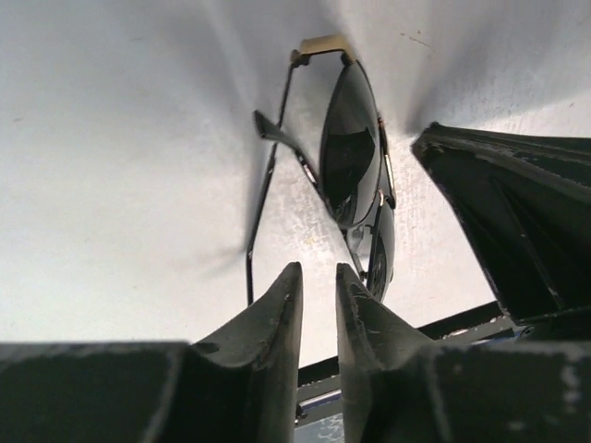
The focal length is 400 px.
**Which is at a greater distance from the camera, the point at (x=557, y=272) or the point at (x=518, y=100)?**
point at (x=518, y=100)

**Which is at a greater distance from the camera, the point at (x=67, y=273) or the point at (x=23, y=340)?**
point at (x=23, y=340)

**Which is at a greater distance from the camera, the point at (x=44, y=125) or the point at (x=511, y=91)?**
point at (x=511, y=91)

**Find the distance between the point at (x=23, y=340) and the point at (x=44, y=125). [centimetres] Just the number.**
13.9

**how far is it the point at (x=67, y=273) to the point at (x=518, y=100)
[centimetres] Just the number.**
21.2

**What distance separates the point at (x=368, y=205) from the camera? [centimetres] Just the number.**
15.3

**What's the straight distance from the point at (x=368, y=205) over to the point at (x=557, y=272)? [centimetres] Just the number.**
6.8

